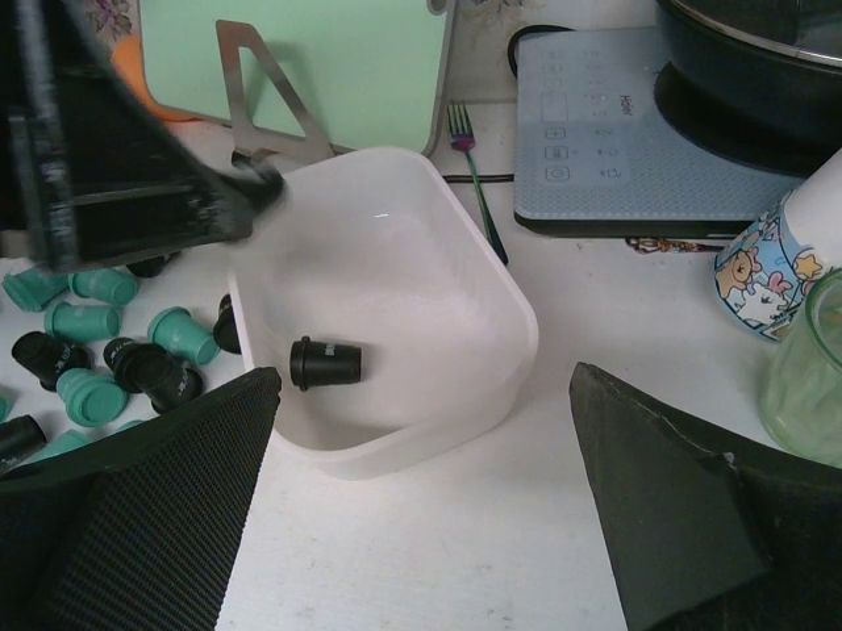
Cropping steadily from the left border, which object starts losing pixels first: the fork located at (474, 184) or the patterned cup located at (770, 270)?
the fork
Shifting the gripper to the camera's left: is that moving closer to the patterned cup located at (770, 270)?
no
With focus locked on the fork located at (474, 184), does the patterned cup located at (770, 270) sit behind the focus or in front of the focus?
in front of the focus
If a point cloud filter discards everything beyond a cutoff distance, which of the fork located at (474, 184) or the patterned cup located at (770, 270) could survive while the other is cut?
the patterned cup
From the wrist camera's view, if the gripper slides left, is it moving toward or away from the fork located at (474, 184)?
away from
